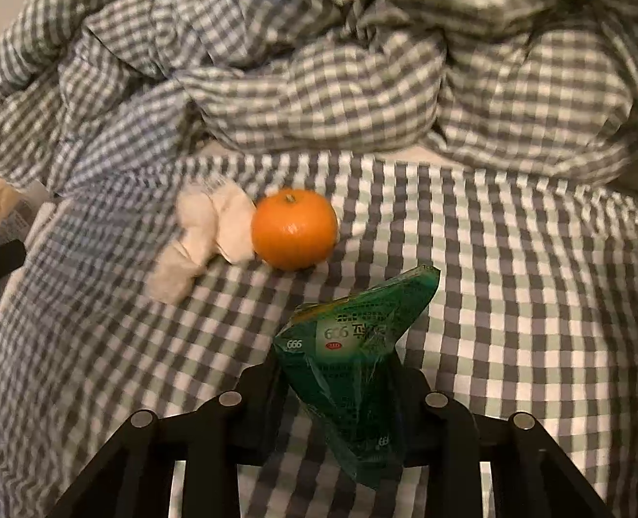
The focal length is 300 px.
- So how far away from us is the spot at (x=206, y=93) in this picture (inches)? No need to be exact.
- 10 in
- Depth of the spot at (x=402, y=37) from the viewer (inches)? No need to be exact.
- 7 in
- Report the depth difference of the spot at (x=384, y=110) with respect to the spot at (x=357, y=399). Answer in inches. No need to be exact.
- 5 in
